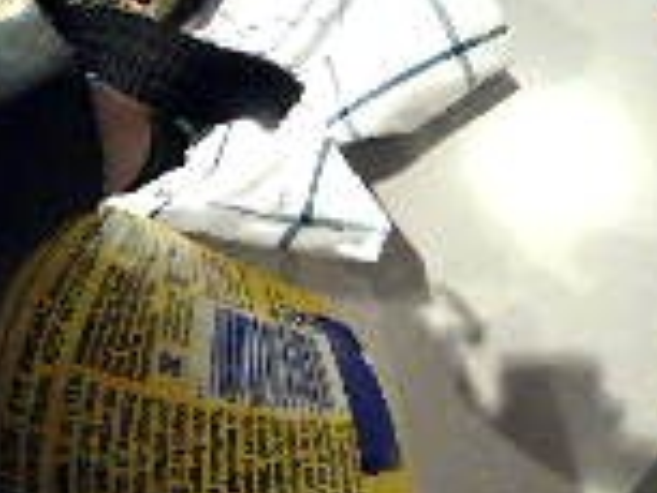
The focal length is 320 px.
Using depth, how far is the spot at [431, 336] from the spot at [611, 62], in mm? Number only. 162
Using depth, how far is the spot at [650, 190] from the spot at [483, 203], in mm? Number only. 76
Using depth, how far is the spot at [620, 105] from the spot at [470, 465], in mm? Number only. 194
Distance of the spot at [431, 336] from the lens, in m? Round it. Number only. 0.15
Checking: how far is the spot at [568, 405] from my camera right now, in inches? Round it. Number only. 4
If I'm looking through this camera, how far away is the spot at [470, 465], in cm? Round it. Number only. 13
